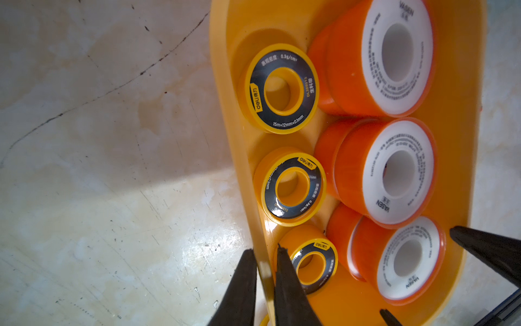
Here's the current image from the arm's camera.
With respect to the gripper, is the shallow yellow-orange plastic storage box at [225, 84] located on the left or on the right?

left

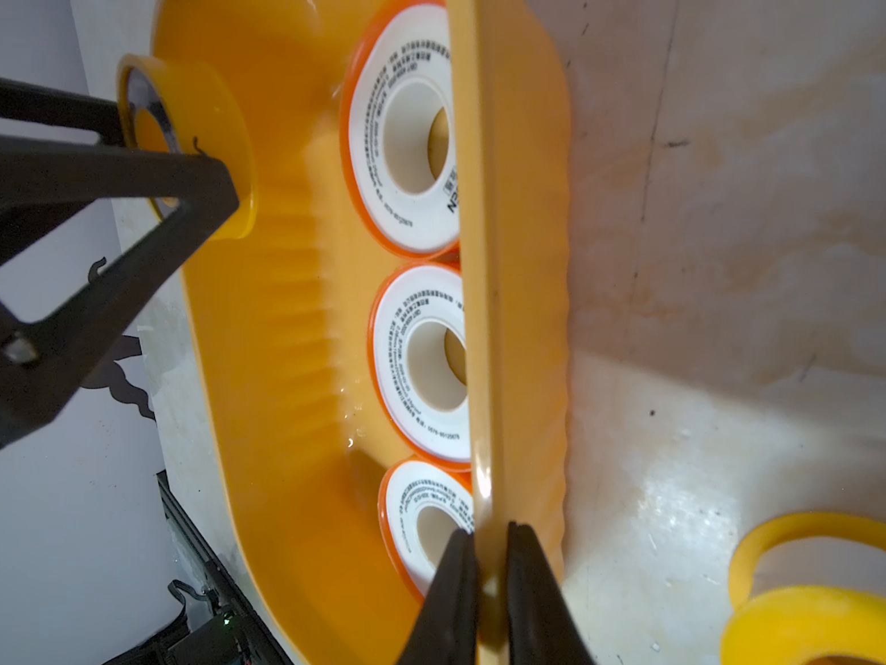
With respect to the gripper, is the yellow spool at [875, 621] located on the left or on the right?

right

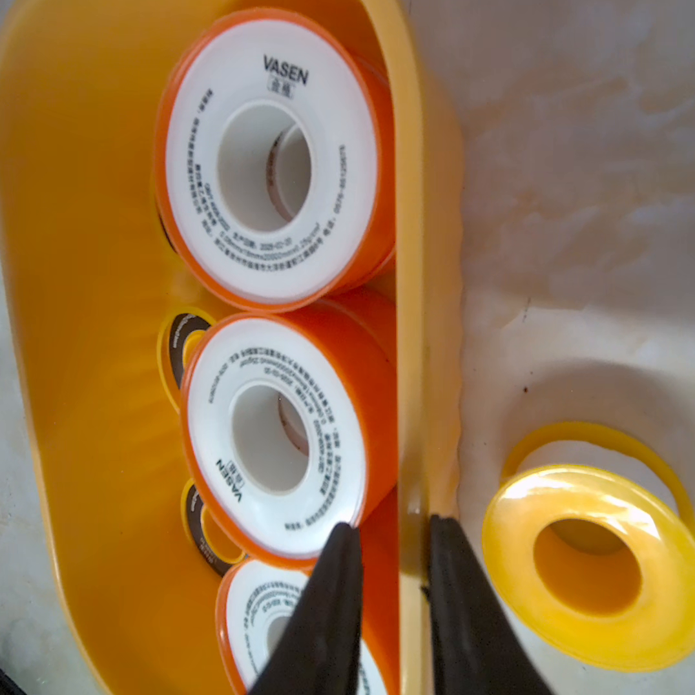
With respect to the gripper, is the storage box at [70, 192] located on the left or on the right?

left

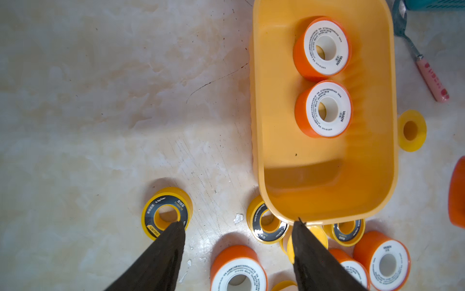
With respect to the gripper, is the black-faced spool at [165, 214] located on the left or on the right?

left

